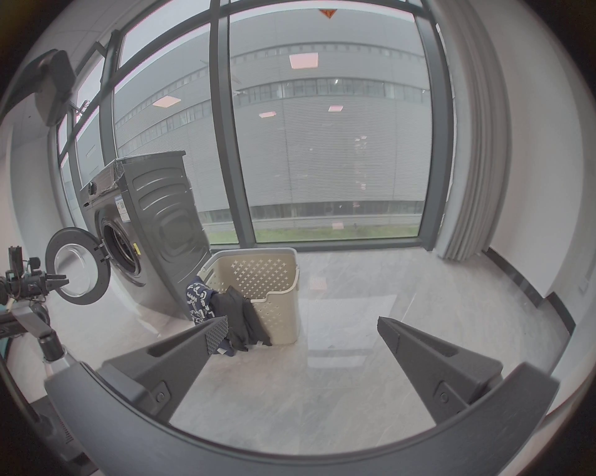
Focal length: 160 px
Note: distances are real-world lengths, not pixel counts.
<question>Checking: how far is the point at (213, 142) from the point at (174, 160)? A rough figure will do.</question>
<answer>It comes to 46 centimeters.</answer>
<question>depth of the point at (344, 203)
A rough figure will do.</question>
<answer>Close to 116 centimeters.</answer>
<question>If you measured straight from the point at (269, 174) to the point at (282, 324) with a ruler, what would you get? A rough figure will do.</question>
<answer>It comes to 95 centimeters.</answer>
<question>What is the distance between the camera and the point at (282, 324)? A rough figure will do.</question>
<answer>The depth is 54 centimeters.</answer>
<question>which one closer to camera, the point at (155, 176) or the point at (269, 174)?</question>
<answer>It's the point at (155, 176).</answer>
